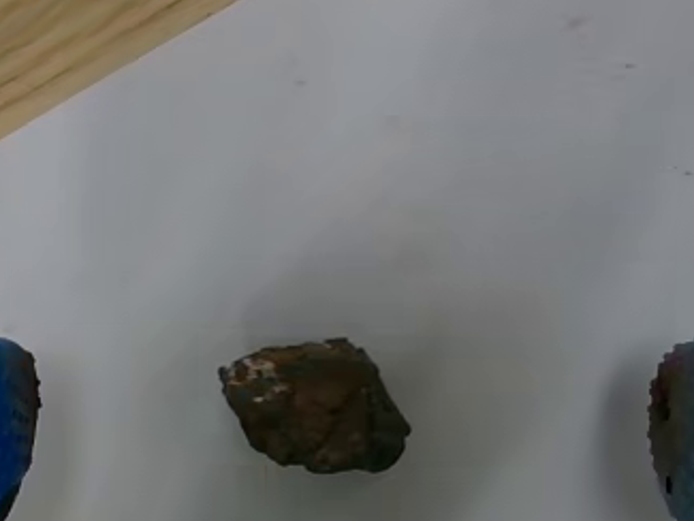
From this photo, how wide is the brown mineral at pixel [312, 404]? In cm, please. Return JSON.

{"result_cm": 2.2}

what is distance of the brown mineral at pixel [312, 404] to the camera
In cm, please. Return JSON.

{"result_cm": 11.6}

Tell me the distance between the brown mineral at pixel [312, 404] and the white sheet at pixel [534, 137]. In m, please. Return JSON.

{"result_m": 0.049}

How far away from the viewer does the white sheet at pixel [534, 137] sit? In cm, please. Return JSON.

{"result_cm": 11.7}

